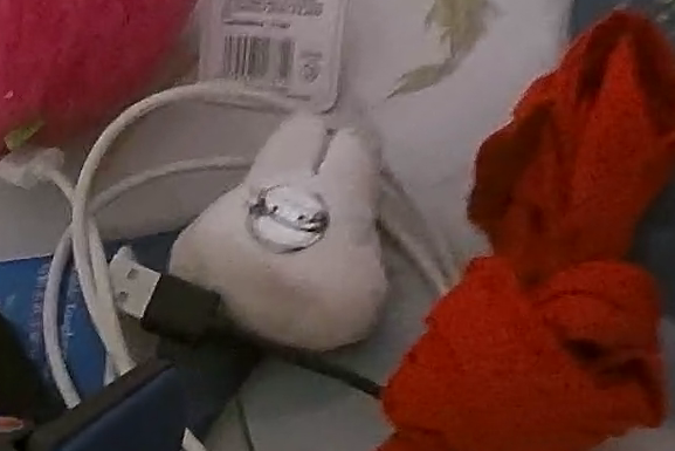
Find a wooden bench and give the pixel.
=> Not in frame.
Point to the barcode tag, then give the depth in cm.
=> column 275, row 18, 25 cm
